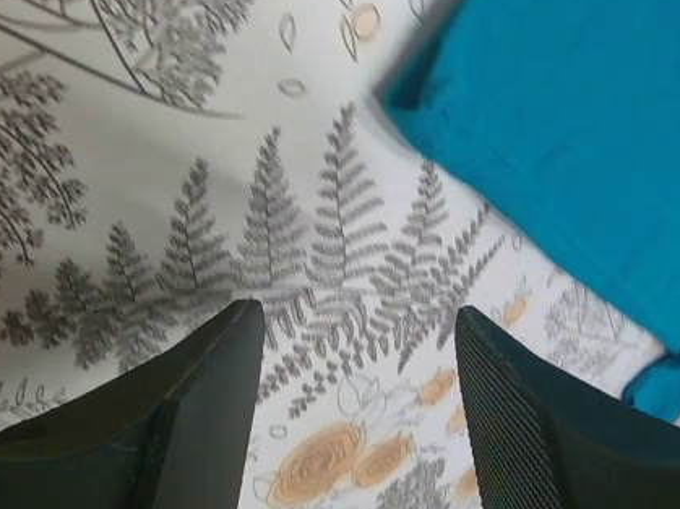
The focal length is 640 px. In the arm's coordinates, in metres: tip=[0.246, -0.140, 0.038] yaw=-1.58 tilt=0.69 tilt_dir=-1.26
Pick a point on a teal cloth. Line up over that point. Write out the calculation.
Teal cloth: pixel (658, 81)
Going straight down, the gripper lands at: (294, 264)
Error right in the picture ≈ 0.149 m
Error up in the picture ≈ 0.012 m
Picture right, in the arm's axes = (cos(yaw), sin(yaw)) = (cos(-1.58), sin(-1.58)) = (-0.009, -1.000)
Picture up, in the arm's axes = (-sin(yaw), cos(yaw)) = (1.000, -0.009)
Move = error right · picture right + error up · picture up = 0.149 · (-0.009, -1.000) + 0.012 · (1.000, -0.009) = (0.011, -0.149) m
Goal = tip + move = (0.246, -0.140) + (0.011, -0.149) = (0.257, -0.289) m
Length of the move = √(0.011² + (-0.149)²) = 0.149 m
Lined up to begin with (within 0.02 m)? 0.149 ≥ 0.02, so no
